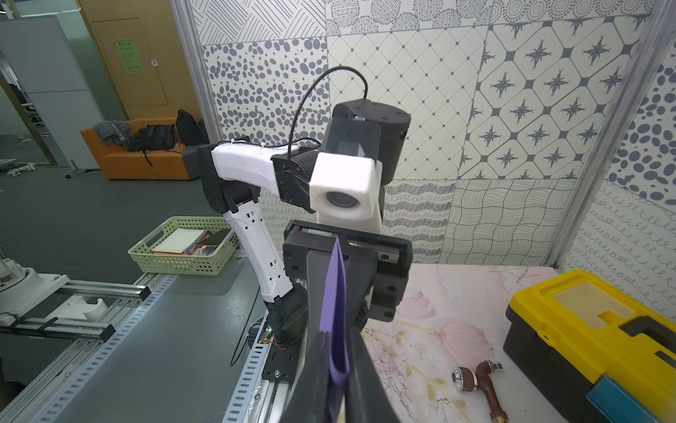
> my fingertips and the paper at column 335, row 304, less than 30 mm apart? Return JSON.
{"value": true}
